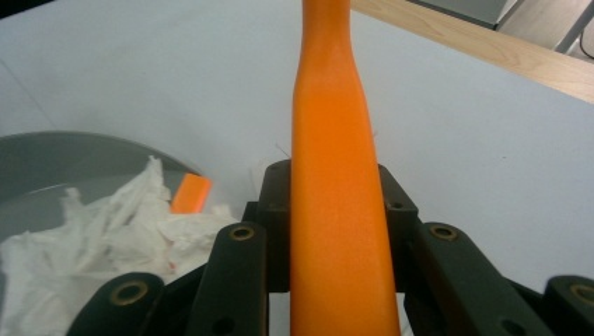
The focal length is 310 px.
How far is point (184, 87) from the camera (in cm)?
25.8
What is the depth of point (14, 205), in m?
0.193
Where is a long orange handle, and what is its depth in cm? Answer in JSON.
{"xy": [343, 297], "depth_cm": 6.4}
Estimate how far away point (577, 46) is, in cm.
133.9
